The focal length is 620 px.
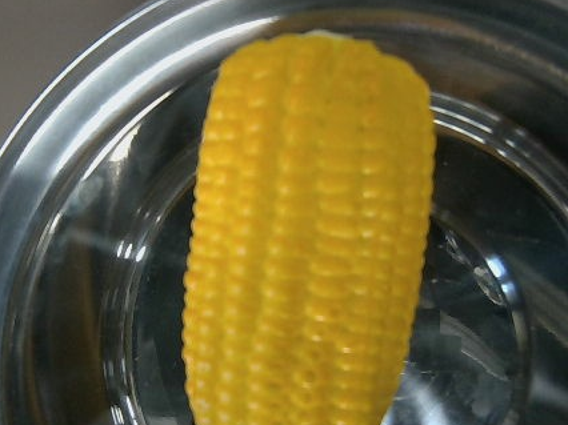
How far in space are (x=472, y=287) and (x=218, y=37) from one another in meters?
0.135

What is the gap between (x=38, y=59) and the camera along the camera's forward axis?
0.325m

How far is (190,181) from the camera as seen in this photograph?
23.7 centimetres

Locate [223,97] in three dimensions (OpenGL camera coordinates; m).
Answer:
(-0.014, 0.026, -0.137)

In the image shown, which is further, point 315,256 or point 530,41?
point 530,41

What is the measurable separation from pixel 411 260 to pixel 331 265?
0.019m

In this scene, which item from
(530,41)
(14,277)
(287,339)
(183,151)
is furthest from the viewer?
(183,151)

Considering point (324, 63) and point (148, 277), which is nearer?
point (324, 63)

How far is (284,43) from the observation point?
0.455 feet

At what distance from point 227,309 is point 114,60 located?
89mm

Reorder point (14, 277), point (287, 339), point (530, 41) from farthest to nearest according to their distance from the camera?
point (14, 277), point (530, 41), point (287, 339)

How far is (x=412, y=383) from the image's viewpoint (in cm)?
24.3

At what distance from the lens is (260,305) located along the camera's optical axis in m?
0.132

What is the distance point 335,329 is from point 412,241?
2.6cm

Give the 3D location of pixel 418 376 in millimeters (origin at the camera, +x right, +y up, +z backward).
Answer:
(52, -64, -243)

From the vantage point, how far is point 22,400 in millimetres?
194

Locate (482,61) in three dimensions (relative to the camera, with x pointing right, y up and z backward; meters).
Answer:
(0.056, 0.043, -0.181)

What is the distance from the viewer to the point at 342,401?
13.2 cm

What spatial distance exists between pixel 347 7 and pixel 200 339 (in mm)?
101

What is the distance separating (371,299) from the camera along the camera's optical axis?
13.4 centimetres

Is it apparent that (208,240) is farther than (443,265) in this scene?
No

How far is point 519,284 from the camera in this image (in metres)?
0.235
